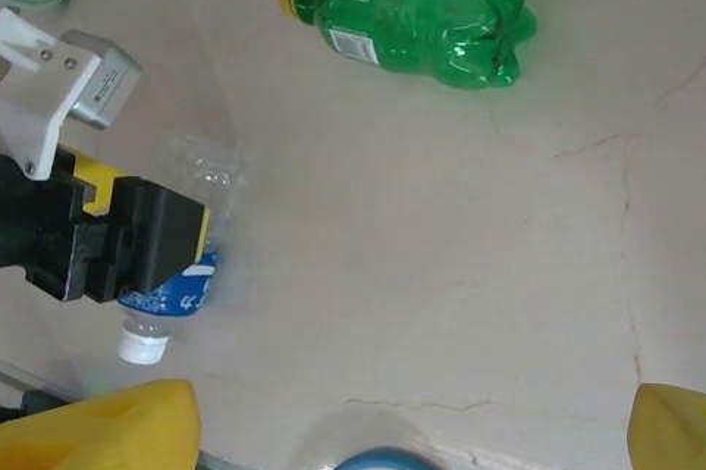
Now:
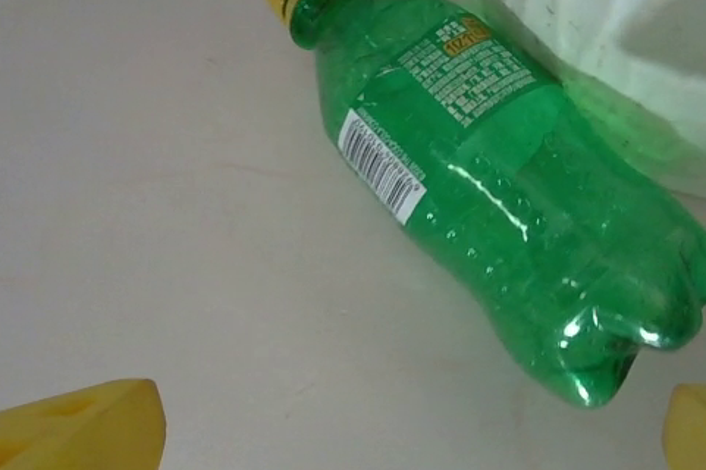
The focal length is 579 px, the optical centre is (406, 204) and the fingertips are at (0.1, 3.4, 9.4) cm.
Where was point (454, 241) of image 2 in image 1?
[394, 52]
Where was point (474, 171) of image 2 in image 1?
[381, 16]
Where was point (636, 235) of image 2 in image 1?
out of view
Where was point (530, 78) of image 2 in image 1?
out of view
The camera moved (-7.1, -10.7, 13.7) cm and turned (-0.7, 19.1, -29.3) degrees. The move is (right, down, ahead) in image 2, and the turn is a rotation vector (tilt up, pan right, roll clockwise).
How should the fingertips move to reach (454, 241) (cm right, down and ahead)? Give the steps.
Same point in image 1: (394, 52)
Lens distortion: small
Corrected for the turn = (394, 52) rotated by (0.7, -19.1, 29.3) degrees = (285, 3)
Shift in y = 3 − 241 = -238 px
Pixels from centre = 3 − 204 = -201 px
Depth = (focal length × move down − pixels from centre × move ahead) / shift = (579 × (-10.7) − (-201) × 13.7) / (-238) = (-6195.3 − (-2753.7)) / (-238) = -3441.6 / (-238) = 14.5 cm
Right of the camera = (x − centre x) × depth / focal length = (454 − 406) × 14.5 / 579 = 1.2 cm
Down from the camera = (y − centre y) × depth / focal length = (241 − 204) × 14.5 / 579 = 0.9 cm
Offset = (right, down, depth) − fingertips = (1.2, 0.9, 14.5) − (0.1, 3.4, 9.4) = (1.1, -2.5, 5.1) cm
Between the fingers? no
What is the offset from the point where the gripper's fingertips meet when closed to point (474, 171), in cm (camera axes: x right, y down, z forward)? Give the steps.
Same point in image 1: (381, 16)
Lens distortion: small
Corrected for the turn = (381, 16) rotated by (0.7, -19.1, 29.3) degrees = (292, -37)
Shift in y = -37 − 171 = -208 px
Pixels from centre = -37 − 204 = -241 px
Depth = (focal length × move down − pixels from centre × move ahead) / shift = (579 × (-10.7) − (-241) × 13.7) / (-208) = (-6195.3 − (-3301.7)) / (-208) = -2893.6 / (-208) = 13.9 cm
Right of the camera = (x − centre x) × depth / focal length = (474 − 406) × 13.9 / 579 = 1.6 cm
Down from the camera = (y − centre y) × depth / focal length = (171 − 204) × 13.9 / 579 = -0.8 cm
Offset = (right, down, depth) − fingertips = (1.6, -0.8, 13.9) − (0.1, 3.4, 9.4) = (1.5, -4.2, 4.5) cm
Between the fingers? no
